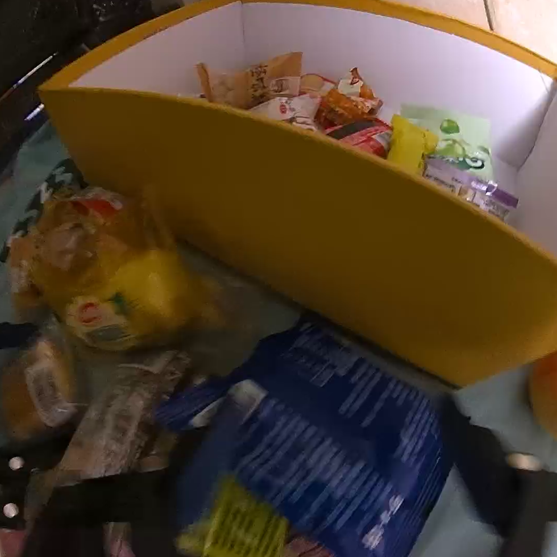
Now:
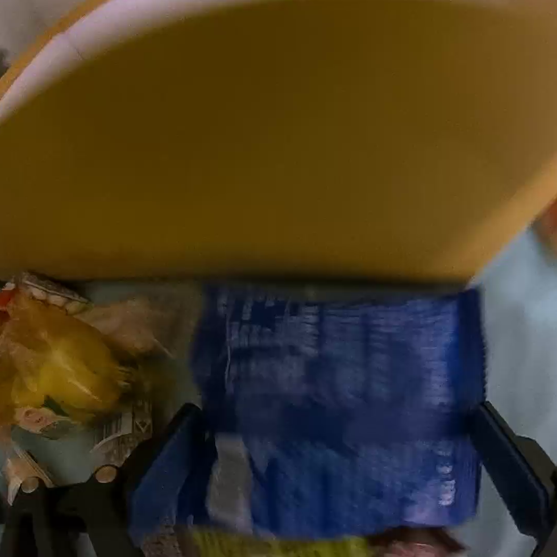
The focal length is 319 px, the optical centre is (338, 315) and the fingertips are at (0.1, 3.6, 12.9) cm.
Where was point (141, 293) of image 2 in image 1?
[214, 274]
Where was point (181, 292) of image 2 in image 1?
[248, 293]
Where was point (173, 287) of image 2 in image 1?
[241, 284]
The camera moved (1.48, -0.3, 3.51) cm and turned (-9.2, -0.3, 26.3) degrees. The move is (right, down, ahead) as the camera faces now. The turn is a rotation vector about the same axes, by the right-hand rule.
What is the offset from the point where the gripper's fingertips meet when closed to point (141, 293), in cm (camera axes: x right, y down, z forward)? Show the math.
Same point in image 1: (214, 274)
Lens distortion: too large to triangulate
Depth ≈ 13.7 cm
Right of the camera ≈ -9.9 cm
Down from the camera ≈ -1.1 cm
From the fingertips = (right, down, depth) - fingertips = (-9.9, -1.1, 13.7) - (0.1, 3.6, 12.9) = (-10.0, -4.7, 0.8) cm
If I closed now, would that point be between the fingertips? no
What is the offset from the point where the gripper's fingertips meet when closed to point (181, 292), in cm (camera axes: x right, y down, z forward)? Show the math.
Same point in image 1: (248, 293)
Lens distortion: too large to triangulate
Depth ≈ 13.6 cm
Right of the camera ≈ -7.4 cm
Down from the camera ≈ -1.1 cm
From the fingertips = (right, down, depth) - fingertips = (-7.4, -1.1, 13.6) - (0.1, 3.6, 12.9) = (-7.5, -4.7, 0.7) cm
If I closed now, would that point be between the fingertips? no
